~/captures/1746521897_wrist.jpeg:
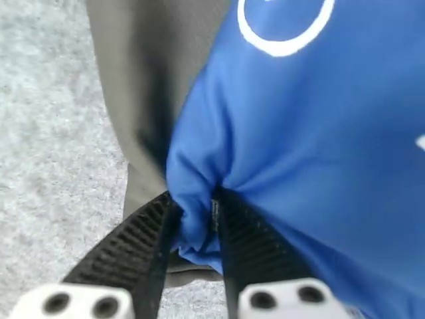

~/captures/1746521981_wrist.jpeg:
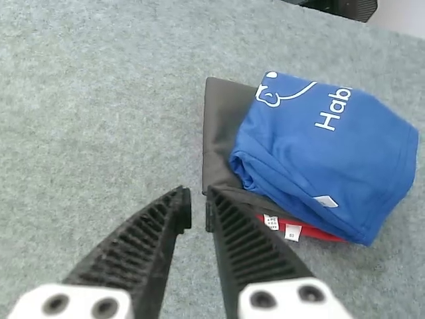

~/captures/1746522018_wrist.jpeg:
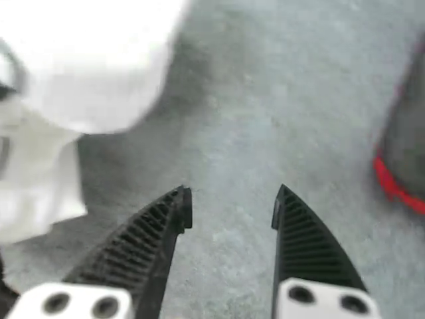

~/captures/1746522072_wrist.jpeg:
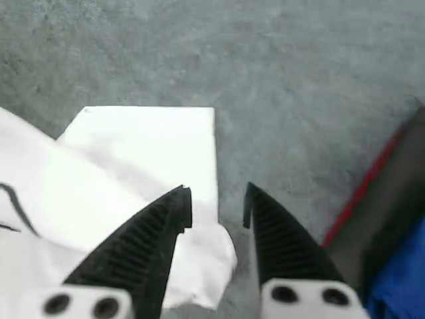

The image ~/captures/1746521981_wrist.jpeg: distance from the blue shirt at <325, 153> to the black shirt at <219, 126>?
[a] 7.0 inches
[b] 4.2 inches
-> b
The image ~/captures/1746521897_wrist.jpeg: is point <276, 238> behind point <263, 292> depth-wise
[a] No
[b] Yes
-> b
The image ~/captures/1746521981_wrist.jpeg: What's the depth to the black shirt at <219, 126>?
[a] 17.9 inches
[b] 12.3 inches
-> b
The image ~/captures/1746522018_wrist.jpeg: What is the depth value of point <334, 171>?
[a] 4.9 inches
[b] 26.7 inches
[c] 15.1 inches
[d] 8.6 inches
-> d
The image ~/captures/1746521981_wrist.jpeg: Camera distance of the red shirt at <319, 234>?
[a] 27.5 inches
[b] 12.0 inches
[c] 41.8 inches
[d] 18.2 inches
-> b
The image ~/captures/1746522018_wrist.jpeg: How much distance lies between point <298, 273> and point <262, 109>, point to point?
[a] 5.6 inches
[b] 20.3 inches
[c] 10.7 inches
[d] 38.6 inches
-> a
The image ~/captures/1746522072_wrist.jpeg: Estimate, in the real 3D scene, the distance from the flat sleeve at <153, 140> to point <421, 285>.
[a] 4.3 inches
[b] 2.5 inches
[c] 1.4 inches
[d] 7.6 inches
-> d
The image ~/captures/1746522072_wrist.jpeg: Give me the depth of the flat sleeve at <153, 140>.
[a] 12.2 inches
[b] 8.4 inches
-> b
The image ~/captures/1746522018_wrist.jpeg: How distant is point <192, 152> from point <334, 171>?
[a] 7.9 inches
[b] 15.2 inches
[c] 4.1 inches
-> c
